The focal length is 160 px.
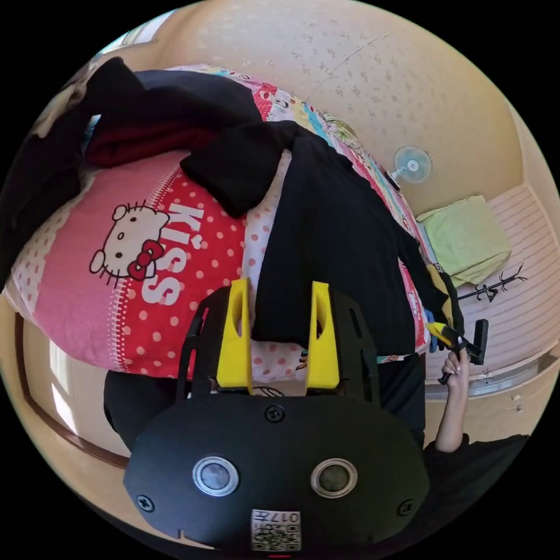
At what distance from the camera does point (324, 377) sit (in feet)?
0.208

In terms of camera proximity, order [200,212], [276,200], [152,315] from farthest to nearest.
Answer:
[276,200] > [200,212] > [152,315]

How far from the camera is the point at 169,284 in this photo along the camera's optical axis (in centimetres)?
13.5

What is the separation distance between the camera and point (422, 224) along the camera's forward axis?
5.991 ft

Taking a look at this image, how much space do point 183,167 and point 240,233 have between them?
135mm

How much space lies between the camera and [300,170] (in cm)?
27.4

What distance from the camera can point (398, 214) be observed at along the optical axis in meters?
0.838

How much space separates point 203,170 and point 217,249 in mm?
120

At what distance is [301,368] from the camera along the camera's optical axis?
0.672 ft

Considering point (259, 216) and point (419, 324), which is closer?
point (259, 216)

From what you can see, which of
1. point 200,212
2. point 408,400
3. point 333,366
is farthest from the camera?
point 408,400

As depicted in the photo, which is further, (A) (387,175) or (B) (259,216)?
(A) (387,175)

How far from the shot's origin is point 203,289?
15.1 centimetres

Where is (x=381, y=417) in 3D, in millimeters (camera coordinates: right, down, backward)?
(36, 49, -42)

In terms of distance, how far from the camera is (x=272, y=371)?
0.188 meters

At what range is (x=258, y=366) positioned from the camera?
0.579 feet

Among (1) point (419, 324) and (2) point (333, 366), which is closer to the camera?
(2) point (333, 366)

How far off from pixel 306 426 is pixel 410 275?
73.6cm

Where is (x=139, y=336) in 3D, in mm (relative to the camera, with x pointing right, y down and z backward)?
(-134, 49, -114)

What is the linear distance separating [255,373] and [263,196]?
0.788 ft

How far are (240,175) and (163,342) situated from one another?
0.230m

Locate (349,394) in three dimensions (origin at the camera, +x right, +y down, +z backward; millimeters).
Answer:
(27, 45, -56)

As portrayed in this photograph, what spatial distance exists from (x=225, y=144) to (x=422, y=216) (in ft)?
9.359
